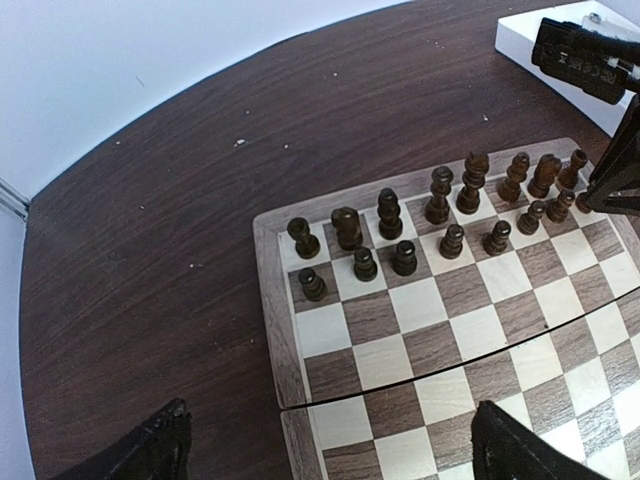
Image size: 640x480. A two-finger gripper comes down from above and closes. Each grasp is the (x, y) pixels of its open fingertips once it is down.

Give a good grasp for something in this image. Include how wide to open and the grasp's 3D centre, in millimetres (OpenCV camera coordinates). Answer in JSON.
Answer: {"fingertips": [[503, 171], [522, 203]], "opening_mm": 30, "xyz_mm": [132, -45, 214]}

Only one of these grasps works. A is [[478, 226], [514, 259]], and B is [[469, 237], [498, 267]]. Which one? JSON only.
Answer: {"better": "A", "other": "slips"}

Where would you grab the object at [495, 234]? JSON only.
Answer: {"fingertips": [[485, 227], [508, 257]]}

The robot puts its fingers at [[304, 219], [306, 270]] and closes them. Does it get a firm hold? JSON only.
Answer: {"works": true}

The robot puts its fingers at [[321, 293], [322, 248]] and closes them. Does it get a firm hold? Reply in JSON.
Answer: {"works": false, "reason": "finger_hits_object"}

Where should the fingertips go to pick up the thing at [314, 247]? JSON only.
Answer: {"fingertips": [[302, 271], [314, 218]]}

